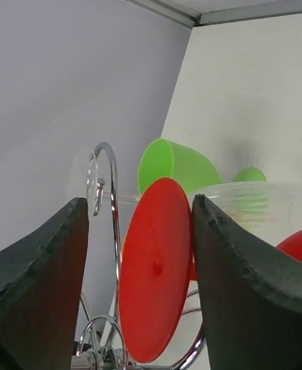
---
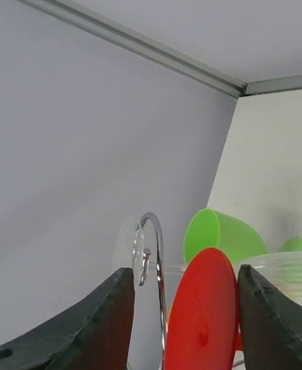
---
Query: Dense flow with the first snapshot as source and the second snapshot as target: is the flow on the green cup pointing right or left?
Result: right
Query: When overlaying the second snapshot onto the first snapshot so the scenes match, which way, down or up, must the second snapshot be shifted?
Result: up
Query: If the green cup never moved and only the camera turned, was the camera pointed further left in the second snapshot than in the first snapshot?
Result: yes
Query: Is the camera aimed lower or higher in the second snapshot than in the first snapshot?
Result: higher
